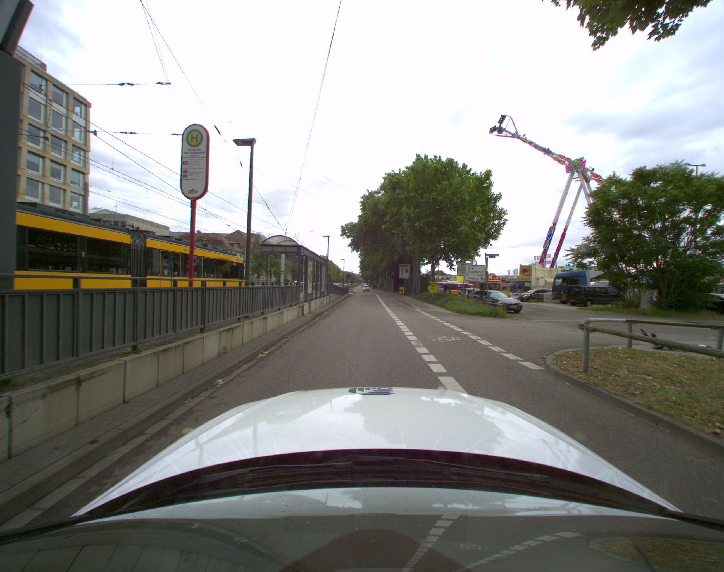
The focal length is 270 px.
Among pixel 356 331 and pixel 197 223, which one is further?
pixel 356 331

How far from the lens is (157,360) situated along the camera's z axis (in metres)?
3.63

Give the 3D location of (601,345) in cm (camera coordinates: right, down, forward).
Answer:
(632, 163, 730)

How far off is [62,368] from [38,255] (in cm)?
1003

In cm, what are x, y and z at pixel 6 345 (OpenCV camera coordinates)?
(-298, 50, 224)

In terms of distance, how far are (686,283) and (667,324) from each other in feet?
62.1

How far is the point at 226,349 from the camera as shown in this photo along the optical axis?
537cm

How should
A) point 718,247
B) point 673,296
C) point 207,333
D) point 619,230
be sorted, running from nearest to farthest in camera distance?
point 207,333, point 718,247, point 673,296, point 619,230

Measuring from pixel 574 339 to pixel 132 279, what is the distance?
1061cm

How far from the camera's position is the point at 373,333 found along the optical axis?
8506mm

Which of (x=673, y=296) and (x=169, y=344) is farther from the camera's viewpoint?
(x=673, y=296)

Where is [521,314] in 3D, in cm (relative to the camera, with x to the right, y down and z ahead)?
(974, 184, 1703)

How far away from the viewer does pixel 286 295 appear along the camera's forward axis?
393 inches

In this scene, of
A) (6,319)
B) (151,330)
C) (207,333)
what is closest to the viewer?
(6,319)

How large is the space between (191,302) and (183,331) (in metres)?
0.49

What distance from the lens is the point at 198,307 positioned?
4748mm

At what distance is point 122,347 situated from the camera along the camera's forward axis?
3.29 m

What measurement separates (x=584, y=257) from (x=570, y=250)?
102 centimetres

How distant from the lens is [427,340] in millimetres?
7373

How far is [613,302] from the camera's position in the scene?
20.3m

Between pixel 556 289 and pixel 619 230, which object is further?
pixel 556 289

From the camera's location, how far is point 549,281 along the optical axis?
115 feet

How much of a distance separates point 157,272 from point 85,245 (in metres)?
3.61
